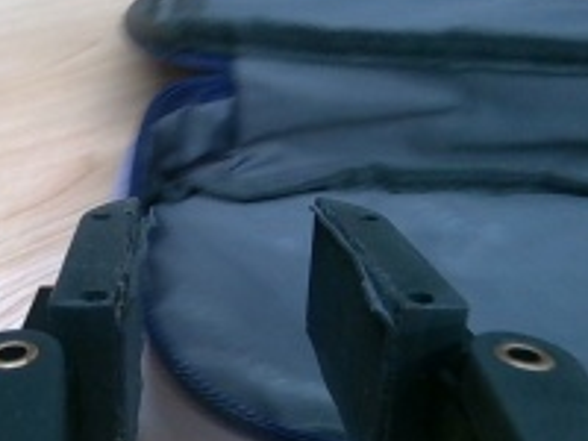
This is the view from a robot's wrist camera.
**Is it the point at (548,116) or the point at (383,280) that's farther from the camera?**
The point at (548,116)

**Is it the point at (501,392) or the pouch at (483,230) that's farther from the camera?**
The pouch at (483,230)

**Is it the point at (368,13) or the point at (63,242) that's farther from the camera?**
The point at (368,13)

**Next, the distance between the point at (368,13) and the pouch at (483,230). No need to be exact. Say it as you would aloud.**
Eight centimetres

